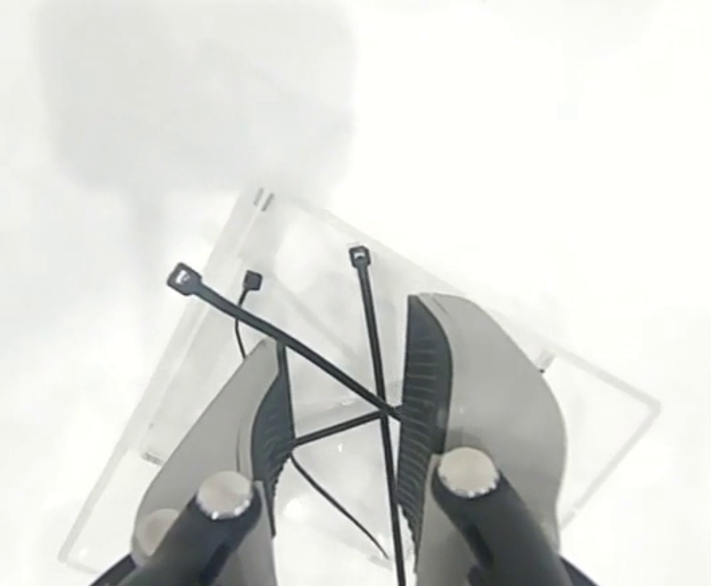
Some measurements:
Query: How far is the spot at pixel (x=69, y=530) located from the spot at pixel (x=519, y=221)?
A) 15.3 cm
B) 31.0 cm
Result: A
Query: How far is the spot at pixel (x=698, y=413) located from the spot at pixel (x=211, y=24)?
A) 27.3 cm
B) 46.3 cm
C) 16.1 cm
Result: C
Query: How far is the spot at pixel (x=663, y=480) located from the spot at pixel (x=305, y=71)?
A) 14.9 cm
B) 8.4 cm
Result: A
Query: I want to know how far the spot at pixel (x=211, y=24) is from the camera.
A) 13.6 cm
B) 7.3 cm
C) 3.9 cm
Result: A
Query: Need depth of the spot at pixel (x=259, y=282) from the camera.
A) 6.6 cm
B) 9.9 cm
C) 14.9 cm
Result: C
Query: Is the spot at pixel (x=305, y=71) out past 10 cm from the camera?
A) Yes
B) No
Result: A
